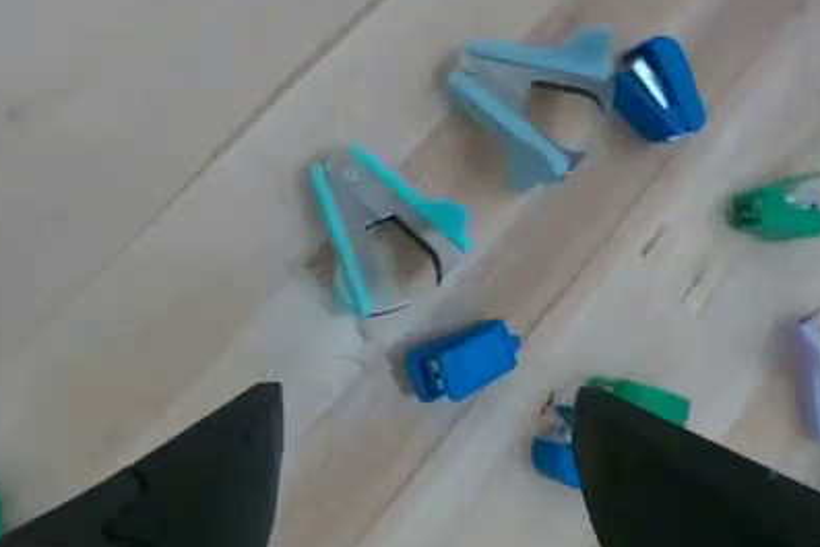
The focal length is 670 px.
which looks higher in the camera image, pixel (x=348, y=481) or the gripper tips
the gripper tips
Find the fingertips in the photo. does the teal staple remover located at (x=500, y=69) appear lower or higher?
higher
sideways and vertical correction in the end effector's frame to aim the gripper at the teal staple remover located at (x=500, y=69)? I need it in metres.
right by 0.04 / up by 0.05
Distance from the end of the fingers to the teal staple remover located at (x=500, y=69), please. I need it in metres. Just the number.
0.16
